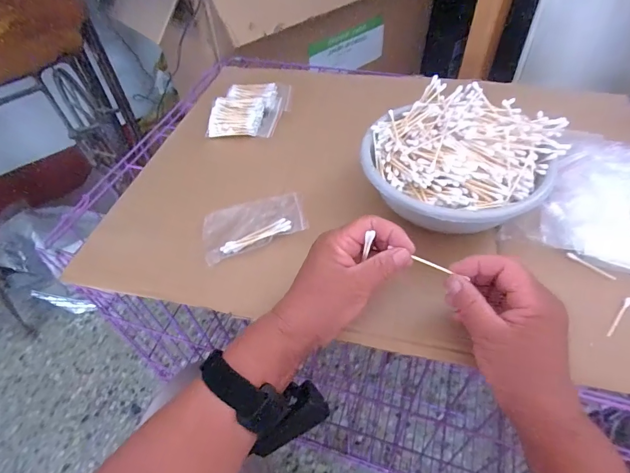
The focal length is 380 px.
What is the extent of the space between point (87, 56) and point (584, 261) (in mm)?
1142

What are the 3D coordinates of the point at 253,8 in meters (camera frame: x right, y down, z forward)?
(-0.125, -0.461, 0.776)

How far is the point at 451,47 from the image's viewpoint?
128.3cm

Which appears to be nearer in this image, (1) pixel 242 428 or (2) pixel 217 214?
(1) pixel 242 428

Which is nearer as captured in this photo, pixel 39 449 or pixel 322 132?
pixel 322 132

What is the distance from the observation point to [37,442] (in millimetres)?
827

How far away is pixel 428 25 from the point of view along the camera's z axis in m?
1.246

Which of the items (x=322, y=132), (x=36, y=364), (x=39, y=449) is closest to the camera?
(x=322, y=132)

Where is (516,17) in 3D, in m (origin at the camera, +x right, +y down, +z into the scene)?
(0.576, -0.624, 1.103)

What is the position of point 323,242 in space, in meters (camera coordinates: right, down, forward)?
(0.007, 0.005, 0.323)

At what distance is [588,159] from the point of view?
0.441m

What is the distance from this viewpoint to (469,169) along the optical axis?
379 mm

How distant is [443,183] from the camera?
388mm

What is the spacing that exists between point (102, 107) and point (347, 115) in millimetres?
702

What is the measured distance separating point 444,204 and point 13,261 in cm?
112.6

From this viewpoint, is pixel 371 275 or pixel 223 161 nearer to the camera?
pixel 371 275

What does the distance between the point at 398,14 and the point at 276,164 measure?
882 millimetres

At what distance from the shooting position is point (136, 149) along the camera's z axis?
56.3 cm

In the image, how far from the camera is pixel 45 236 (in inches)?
41.33

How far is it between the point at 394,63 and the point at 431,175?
1071 mm

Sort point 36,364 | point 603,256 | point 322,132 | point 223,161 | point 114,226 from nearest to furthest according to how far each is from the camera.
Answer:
point 603,256 < point 114,226 < point 223,161 < point 322,132 < point 36,364

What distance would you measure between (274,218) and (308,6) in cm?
65.9

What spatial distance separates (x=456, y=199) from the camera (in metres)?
0.374
